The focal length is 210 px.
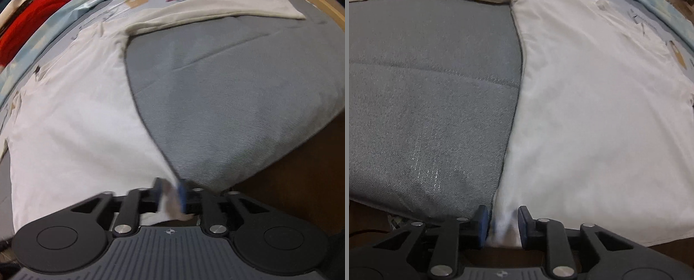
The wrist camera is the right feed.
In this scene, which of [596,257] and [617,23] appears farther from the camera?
[617,23]

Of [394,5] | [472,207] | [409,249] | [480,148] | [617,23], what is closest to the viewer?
[409,249]

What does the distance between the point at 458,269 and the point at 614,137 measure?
0.811 feet

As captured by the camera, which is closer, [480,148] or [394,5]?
[480,148]

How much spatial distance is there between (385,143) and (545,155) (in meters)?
0.160

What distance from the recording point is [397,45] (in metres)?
0.206

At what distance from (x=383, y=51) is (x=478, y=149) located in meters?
0.175

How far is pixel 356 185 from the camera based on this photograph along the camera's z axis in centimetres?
14.5

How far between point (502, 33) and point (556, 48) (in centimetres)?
8.2

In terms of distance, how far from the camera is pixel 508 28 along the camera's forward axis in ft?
0.885

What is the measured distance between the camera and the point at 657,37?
19.55 inches

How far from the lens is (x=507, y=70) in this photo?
240mm

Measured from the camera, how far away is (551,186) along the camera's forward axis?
7.92 inches

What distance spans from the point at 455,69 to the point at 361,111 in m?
0.114

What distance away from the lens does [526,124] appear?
217mm

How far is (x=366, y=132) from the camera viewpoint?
0.163m

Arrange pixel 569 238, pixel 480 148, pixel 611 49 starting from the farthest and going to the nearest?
pixel 611 49, pixel 480 148, pixel 569 238

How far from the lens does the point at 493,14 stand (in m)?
0.274

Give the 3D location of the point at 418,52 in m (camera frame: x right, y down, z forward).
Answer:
(-0.120, -0.108, 0.211)

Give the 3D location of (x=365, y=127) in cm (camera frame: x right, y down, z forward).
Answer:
(-15.4, -1.7, 16.4)

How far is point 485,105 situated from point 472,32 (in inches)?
4.57

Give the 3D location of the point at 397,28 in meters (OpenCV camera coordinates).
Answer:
(-0.162, -0.158, 0.215)

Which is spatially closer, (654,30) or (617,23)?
(617,23)
